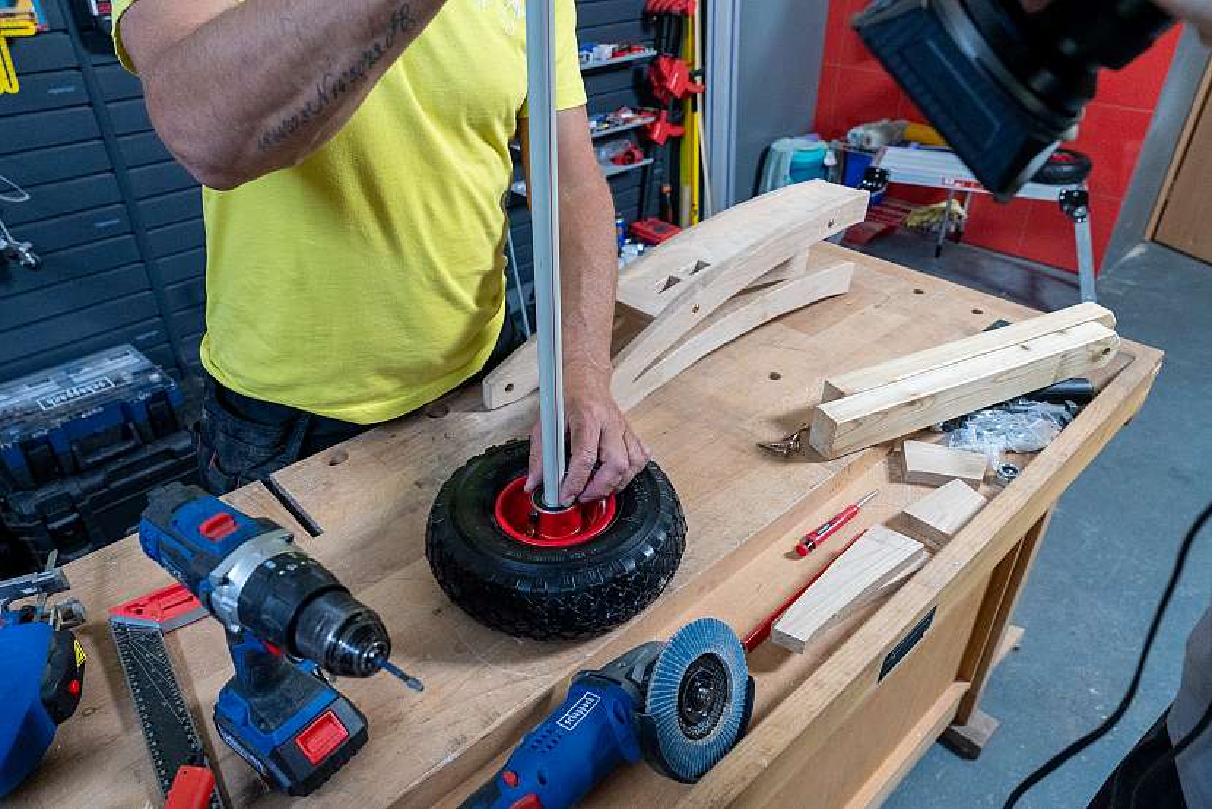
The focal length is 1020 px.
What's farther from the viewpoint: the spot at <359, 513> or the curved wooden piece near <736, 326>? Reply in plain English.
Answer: The curved wooden piece near <736, 326> is the farther one.
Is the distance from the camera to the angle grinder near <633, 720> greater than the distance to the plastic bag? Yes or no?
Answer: No
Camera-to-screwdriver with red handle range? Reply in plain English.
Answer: About 109.3 centimeters from the camera.
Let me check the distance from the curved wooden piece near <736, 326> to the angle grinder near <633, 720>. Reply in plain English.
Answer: It's about 70.8 centimeters.
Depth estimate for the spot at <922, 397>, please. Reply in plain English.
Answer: The depth is 118.5 centimeters.
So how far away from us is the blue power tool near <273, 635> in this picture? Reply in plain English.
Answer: Roughly 75.0 centimeters from the viewpoint.
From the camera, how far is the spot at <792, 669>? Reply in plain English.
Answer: The camera is 95.1 centimeters from the spot at <792, 669>.
